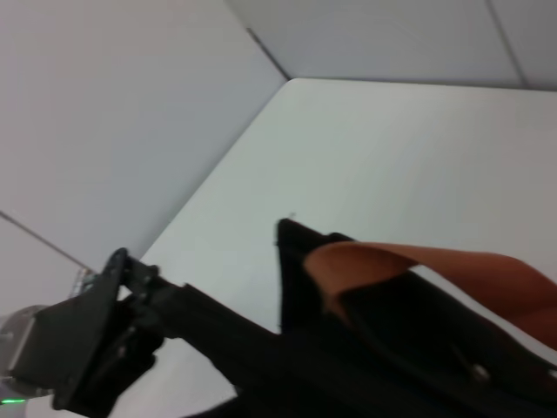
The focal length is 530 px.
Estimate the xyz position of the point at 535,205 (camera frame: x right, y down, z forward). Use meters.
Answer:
(0.194, -0.004, 0.410)

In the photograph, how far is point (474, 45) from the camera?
0.497 meters

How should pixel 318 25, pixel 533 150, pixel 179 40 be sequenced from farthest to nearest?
pixel 179 40, pixel 318 25, pixel 533 150

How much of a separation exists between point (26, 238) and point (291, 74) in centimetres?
44.1

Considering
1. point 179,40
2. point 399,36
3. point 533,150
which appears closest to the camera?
point 533,150

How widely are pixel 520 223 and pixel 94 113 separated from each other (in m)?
0.542

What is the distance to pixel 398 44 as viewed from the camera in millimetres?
573

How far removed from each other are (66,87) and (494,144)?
1.693 ft

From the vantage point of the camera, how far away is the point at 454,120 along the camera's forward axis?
20.73 inches

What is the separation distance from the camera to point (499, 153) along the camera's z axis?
464 mm

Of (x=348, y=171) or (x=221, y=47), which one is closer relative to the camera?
(x=348, y=171)

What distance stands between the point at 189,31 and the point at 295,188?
29.3 centimetres

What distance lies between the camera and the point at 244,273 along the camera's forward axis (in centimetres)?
58.1

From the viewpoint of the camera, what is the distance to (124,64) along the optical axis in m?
0.708

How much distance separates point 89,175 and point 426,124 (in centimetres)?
44.9

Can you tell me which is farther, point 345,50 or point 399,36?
point 345,50

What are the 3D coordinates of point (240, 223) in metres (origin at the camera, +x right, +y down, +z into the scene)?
(-0.054, 0.016, 0.649)

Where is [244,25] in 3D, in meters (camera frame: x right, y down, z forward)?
(-0.058, -0.273, 0.783)

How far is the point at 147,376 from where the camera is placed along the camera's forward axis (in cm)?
57.7

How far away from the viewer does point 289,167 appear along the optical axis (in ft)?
2.167

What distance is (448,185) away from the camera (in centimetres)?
47.8

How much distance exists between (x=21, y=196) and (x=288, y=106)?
0.376 meters

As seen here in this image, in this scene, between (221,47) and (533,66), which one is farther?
(221,47)
